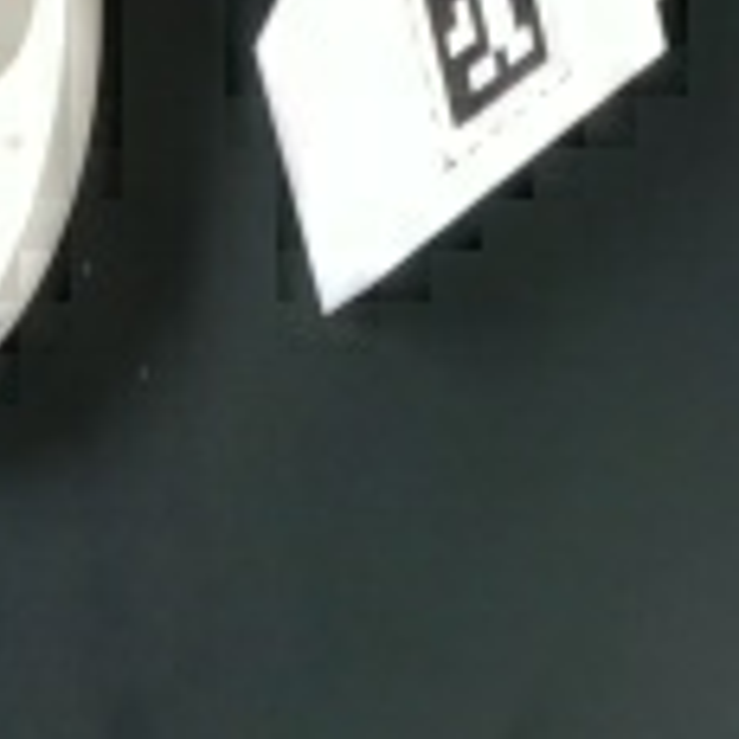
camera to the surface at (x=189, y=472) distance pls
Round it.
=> Roughly 23 centimeters.
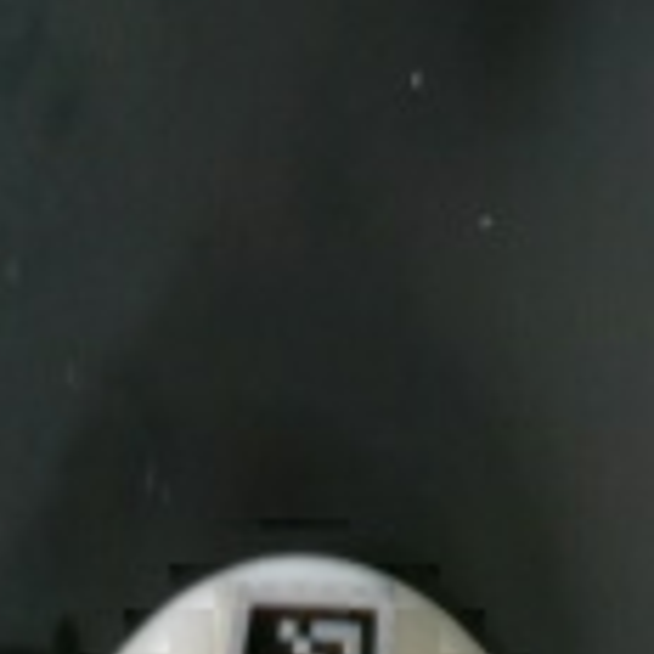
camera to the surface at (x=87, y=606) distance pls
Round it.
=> Roughly 15 centimeters.
